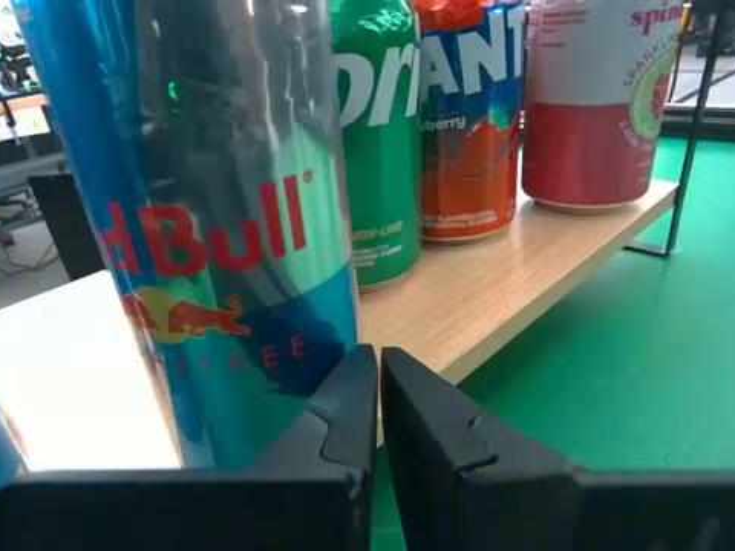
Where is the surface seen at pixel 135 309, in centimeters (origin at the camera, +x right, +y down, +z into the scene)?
(-5.0, 0.7, 10.3)

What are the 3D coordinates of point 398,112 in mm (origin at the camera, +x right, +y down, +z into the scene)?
(11, -60, 184)

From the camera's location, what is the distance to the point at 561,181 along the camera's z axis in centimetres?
26.1

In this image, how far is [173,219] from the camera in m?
0.091

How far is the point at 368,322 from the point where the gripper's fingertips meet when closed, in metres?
0.089

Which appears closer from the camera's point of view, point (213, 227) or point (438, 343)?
point (213, 227)

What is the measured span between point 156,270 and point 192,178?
2.1cm

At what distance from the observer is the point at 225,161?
89mm

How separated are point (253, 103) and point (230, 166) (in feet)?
0.039

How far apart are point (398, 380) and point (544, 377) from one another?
164 millimetres

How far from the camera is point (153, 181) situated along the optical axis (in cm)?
8.8

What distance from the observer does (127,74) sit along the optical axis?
0.080 meters

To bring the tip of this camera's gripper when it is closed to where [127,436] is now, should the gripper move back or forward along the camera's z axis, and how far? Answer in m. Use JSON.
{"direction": "forward", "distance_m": 0.046}

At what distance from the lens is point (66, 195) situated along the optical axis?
195.2cm

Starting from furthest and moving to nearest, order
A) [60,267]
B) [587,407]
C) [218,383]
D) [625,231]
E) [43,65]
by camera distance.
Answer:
[60,267], [625,231], [587,407], [218,383], [43,65]

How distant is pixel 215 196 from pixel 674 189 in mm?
290

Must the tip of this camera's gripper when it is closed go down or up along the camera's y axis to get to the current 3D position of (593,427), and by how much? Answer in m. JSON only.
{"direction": "down", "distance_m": 0.040}

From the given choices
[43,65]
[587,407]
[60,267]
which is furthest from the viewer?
[60,267]

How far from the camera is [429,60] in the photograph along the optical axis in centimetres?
20.7

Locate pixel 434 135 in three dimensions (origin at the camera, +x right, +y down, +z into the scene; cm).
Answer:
(2.9, -6.2, 22.2)

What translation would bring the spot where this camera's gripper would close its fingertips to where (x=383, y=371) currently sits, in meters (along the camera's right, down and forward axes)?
(0.001, -0.002, -0.016)

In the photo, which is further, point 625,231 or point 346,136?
point 625,231

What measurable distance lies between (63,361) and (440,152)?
7.27 inches

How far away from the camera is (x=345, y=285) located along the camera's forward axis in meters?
0.115

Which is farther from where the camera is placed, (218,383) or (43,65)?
(218,383)

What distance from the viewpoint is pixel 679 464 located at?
0.183 metres

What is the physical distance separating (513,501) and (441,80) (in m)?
0.194
